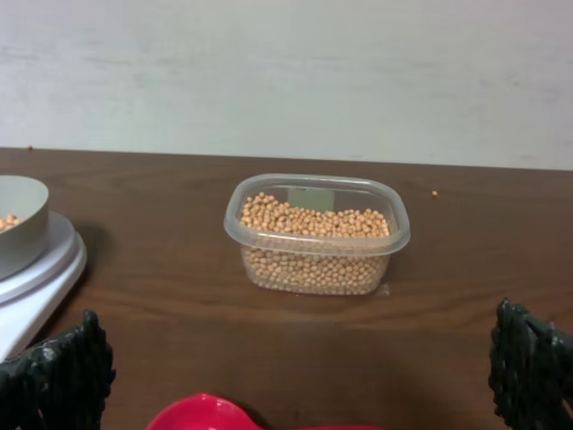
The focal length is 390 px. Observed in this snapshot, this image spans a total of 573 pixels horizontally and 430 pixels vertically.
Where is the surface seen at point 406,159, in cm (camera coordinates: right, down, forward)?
(19.3, -8.9, 62.0)

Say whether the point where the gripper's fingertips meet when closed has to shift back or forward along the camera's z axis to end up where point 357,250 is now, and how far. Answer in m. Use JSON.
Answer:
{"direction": "forward", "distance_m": 0.209}

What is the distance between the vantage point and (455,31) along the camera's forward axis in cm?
52.4

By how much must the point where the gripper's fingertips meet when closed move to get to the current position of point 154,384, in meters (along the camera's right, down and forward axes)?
(-0.095, 0.085, 0.180)

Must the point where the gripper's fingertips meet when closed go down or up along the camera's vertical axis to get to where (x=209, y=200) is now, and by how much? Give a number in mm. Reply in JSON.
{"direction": "up", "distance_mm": 54}

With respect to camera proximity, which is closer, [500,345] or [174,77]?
[500,345]

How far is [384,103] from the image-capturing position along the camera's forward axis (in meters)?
0.576

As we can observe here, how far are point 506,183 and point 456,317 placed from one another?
31.9 cm

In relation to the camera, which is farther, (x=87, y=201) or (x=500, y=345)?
(x=87, y=201)

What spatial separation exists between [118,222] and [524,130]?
597 millimetres

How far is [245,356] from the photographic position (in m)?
0.296

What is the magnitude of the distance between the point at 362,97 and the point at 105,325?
451 millimetres

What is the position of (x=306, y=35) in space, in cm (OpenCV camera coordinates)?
(2.8, -24.9, 53.2)

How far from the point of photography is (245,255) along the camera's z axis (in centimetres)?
34.0

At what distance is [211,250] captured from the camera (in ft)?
1.348

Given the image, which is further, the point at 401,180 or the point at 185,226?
the point at 401,180

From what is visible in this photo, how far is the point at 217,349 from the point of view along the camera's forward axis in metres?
0.302

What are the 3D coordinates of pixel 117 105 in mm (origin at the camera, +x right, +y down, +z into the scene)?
(-257, -166, 590)

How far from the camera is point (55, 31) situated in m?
0.538

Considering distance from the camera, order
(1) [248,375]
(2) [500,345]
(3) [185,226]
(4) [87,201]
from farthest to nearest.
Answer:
(4) [87,201], (3) [185,226], (1) [248,375], (2) [500,345]

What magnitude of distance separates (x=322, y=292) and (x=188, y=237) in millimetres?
170

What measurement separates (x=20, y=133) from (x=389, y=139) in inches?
22.99

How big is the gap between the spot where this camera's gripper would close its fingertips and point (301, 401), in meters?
0.194

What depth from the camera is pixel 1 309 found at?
298 millimetres

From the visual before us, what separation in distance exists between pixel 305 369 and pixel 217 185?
31.3cm

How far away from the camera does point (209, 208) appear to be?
484 mm

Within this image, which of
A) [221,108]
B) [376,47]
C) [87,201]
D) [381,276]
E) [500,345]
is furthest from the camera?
[221,108]
